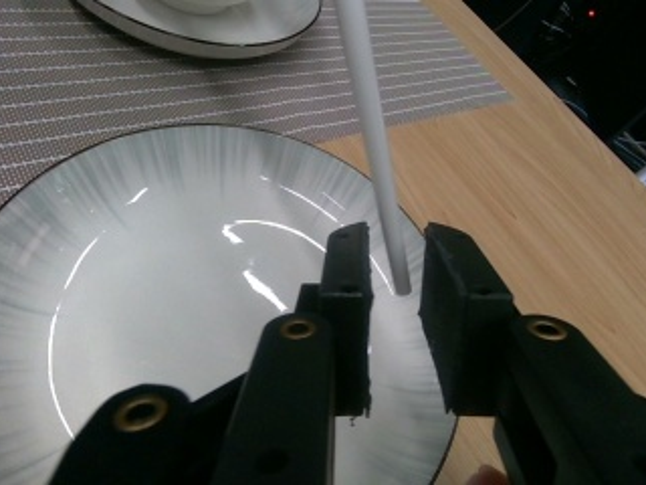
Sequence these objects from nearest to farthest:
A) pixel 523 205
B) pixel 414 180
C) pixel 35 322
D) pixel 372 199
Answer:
pixel 35 322 → pixel 372 199 → pixel 414 180 → pixel 523 205

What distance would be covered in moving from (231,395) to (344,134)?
0.813 feet

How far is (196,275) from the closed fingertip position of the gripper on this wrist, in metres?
0.111

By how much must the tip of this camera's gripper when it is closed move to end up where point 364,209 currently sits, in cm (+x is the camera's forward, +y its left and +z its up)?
(10.5, -0.4, 2.3)

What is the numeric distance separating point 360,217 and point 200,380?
0.104 m

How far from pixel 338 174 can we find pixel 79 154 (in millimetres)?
110

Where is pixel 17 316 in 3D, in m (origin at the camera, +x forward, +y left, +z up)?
(0.155, 0.103, -0.025)

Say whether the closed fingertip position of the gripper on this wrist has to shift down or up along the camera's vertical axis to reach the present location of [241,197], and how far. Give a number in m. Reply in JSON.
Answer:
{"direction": "up", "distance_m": 0.028}

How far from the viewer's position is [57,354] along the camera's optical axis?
16.0 centimetres

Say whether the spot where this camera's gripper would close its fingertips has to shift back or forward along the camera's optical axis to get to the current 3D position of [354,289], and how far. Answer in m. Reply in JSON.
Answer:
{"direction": "back", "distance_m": 0.035}

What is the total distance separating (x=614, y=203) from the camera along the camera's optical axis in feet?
1.174

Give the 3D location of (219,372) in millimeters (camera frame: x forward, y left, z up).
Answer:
(178, 41, -52)

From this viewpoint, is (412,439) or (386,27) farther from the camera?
(386,27)

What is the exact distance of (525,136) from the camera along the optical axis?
1.215ft

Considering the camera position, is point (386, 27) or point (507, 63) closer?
point (386, 27)

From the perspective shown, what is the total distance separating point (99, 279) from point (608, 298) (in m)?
0.306

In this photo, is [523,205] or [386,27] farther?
[386,27]

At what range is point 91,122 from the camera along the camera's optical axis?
23.8 centimetres

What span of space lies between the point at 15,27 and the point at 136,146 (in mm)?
142

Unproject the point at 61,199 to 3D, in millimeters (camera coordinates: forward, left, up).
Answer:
(172, 98, 16)

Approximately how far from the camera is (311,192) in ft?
0.723

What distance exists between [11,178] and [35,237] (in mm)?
63

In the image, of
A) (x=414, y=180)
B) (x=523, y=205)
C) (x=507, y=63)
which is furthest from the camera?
(x=507, y=63)

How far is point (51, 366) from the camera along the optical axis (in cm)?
15.8

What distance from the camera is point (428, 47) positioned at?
0.401 metres

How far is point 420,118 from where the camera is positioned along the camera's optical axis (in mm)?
335

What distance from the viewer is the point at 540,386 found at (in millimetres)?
57
